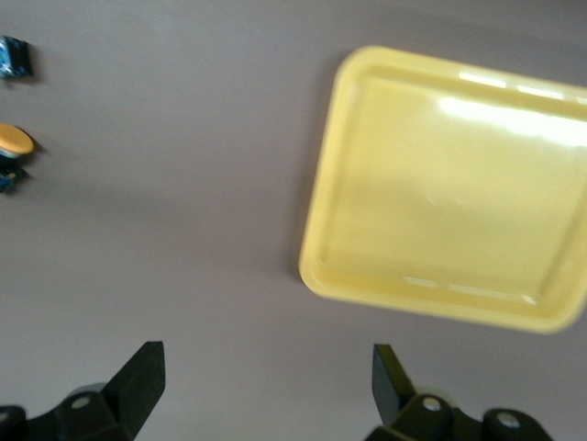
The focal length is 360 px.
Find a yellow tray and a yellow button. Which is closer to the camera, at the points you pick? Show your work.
Yellow tray: pixel (449, 213), depth ≈ 40.4 cm
Yellow button: pixel (15, 141), depth ≈ 36.1 cm
Comparison: 36.1 < 40.4
Answer: yellow button
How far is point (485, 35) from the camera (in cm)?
34.7
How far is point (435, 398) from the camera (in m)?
0.11
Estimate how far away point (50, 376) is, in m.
0.48
